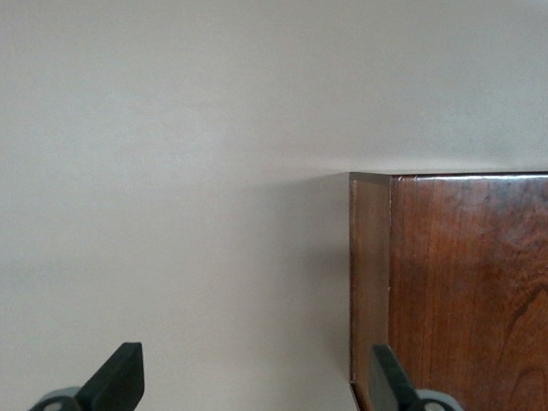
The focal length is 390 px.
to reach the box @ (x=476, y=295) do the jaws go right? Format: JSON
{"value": true}

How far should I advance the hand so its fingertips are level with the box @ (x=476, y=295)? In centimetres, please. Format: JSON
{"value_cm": 22.7}

